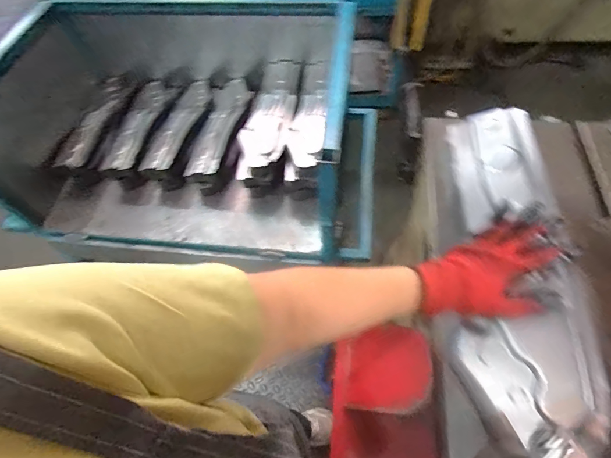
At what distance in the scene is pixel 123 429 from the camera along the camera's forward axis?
0.586 feet

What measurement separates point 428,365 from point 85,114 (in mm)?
1481

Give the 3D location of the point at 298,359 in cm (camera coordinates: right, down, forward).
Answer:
(-2.5, 48.2, 132.5)

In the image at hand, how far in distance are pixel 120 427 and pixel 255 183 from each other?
1001mm

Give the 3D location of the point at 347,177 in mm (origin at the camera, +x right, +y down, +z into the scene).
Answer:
(212, -262, 1830)

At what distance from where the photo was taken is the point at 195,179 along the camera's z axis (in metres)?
1.196

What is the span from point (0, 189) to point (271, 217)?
812 millimetres

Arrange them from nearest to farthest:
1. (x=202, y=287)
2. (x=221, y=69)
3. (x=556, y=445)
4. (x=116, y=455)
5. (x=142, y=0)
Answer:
1. (x=116, y=455)
2. (x=202, y=287)
3. (x=556, y=445)
4. (x=142, y=0)
5. (x=221, y=69)

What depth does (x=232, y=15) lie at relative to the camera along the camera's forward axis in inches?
46.19

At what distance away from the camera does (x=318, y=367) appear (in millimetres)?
1312

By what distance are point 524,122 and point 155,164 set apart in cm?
104.2

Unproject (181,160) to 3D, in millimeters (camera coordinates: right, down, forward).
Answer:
(-415, -230, 1199)

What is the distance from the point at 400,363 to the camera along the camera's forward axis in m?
0.532

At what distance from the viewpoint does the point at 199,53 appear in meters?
1.383

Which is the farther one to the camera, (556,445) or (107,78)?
(107,78)

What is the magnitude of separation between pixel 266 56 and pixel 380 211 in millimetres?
796

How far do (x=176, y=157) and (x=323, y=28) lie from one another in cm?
71.0

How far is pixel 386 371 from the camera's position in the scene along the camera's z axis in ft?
1.745

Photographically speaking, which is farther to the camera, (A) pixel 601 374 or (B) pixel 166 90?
(B) pixel 166 90

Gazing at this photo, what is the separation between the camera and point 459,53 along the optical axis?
249.0 cm

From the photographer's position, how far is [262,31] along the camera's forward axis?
1.281 metres

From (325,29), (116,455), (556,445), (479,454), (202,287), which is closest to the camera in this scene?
(116,455)

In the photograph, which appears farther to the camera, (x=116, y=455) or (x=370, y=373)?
(x=370, y=373)
